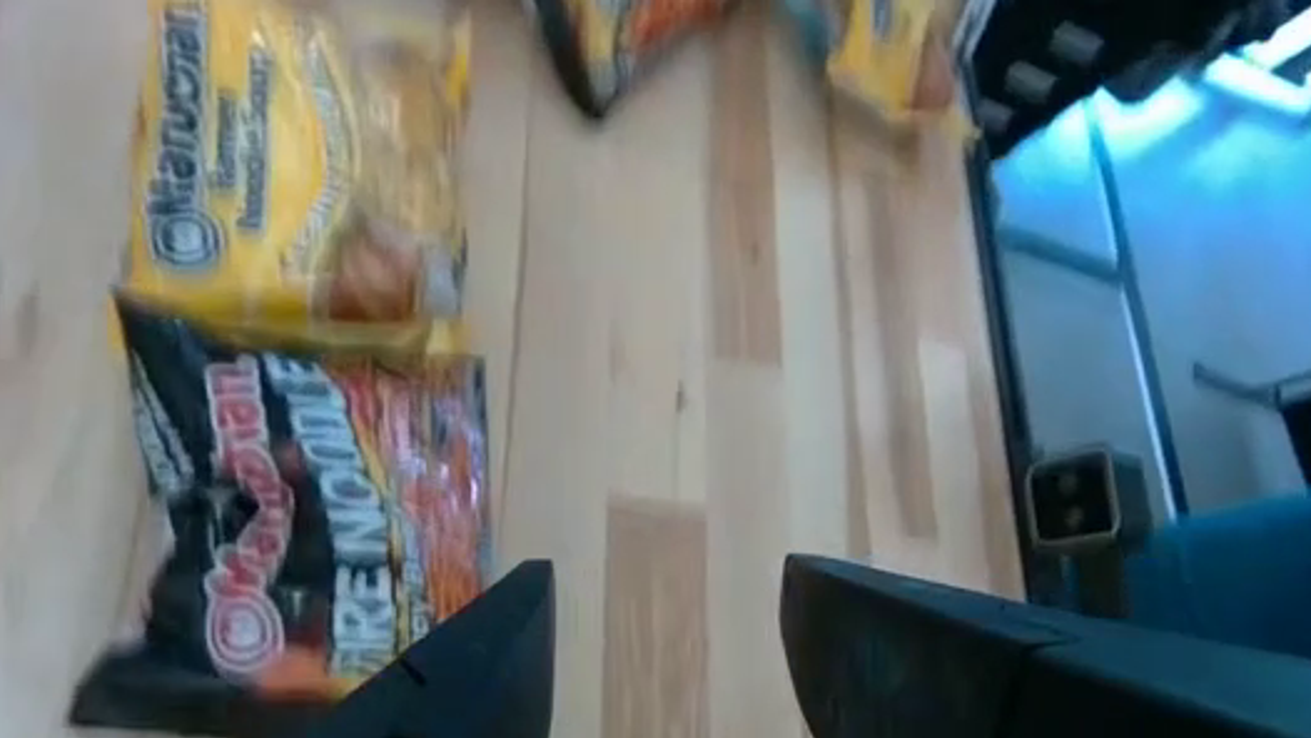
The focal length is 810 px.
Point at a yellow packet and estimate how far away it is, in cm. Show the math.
Location: (300, 113)
Opposite edges: (136, 160), (454, 183)
Apparent size = √((454 − 136)² + (183 − 160)²) = 319 px
True size ≈ 10.4 cm
Depth = focal length × true size ÷ apparent size = 810 × 10.4 ÷ 319 = 26.4 cm
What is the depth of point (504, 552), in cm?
30.1
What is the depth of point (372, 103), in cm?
29.0
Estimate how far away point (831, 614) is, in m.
0.089
